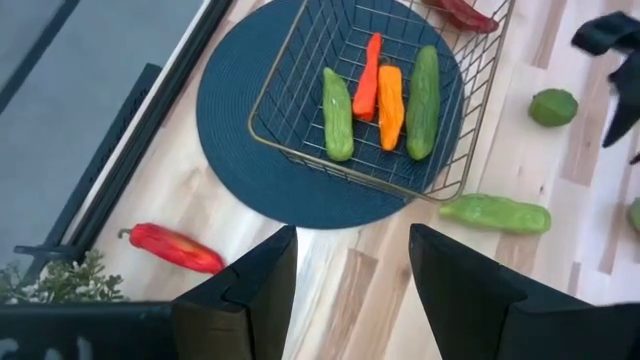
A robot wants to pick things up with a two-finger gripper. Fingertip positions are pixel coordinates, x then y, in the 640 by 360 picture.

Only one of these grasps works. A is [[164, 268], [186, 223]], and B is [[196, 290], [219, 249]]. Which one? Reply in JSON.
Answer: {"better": "A", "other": "off_balance"}

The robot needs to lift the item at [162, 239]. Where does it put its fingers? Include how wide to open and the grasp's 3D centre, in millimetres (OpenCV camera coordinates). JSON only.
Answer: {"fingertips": [[160, 264], [180, 224]], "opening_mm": 56, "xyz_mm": [-198, 79, 419]}

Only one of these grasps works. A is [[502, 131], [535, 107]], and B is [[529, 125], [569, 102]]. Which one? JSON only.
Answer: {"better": "B", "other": "finger_hits_object"}

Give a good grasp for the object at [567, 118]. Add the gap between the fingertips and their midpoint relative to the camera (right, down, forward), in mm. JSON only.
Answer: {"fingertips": [[523, 94], [574, 126]], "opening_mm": 77, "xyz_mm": [309, -101, 440]}

